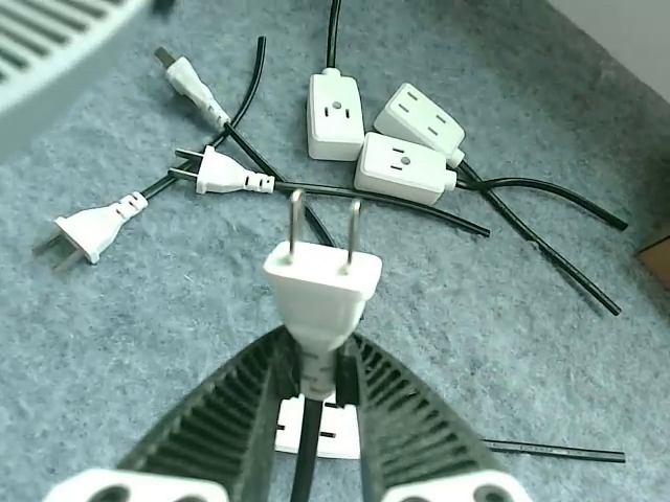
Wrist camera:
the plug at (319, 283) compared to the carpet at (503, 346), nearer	the plug
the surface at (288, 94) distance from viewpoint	28.4 cm
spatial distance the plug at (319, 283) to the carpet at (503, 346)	18.5 cm
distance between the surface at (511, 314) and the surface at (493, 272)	2.5 cm
